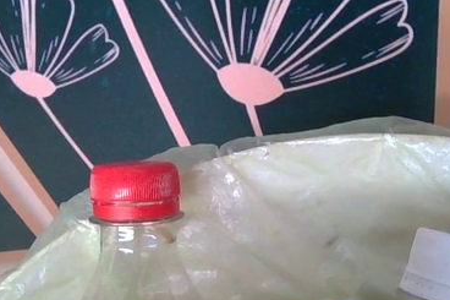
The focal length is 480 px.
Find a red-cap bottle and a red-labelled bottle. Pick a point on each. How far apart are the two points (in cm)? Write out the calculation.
Red-cap bottle: pixel (135, 190), depth ~ 15.6 cm
Red-labelled bottle: pixel (142, 296), depth ~ 18.5 cm
Offset in the image plane ~ 3.9 cm
Depth offset = 18.5 - 15.6 = 2.9 cm
Distance = sqrt(offset in the image plane**2 + depth offset**2) = sqrt(3.9**2 + 2.9**2) = 4.9 cm
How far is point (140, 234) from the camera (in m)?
0.177
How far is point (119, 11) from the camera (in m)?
0.288
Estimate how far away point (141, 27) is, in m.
0.294
